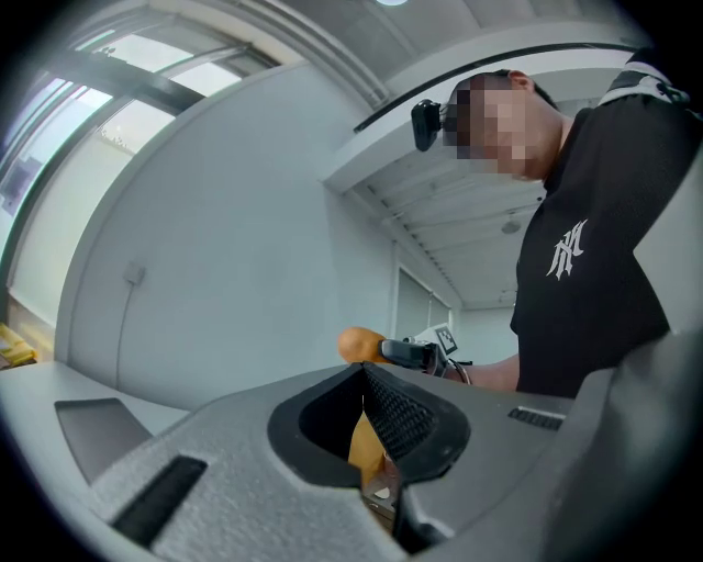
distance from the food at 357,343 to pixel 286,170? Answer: ~1287 mm
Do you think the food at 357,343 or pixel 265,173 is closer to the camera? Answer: the food at 357,343
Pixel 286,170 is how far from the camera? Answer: ~1032 mm
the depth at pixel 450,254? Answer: ~2359 mm
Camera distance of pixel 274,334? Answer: ~871 mm
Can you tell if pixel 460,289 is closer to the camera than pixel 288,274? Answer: no
